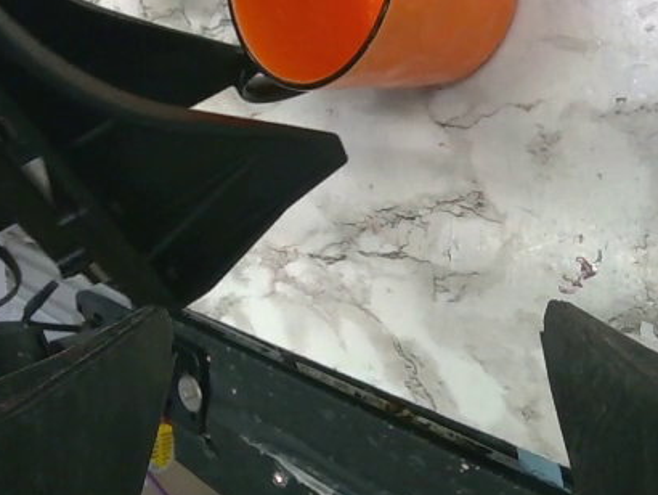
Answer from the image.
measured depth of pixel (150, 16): 44.7 cm
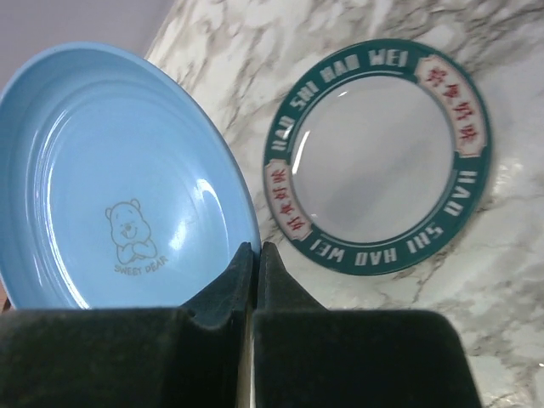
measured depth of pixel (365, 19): 31.8 cm
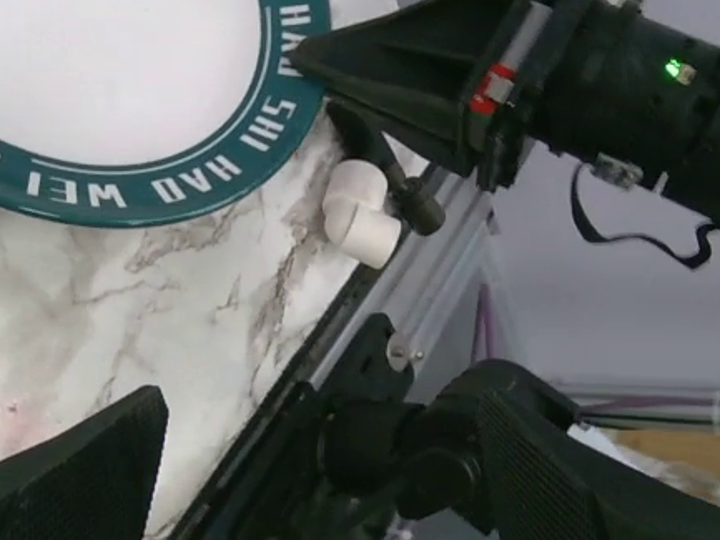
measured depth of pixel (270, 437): 37.6 cm
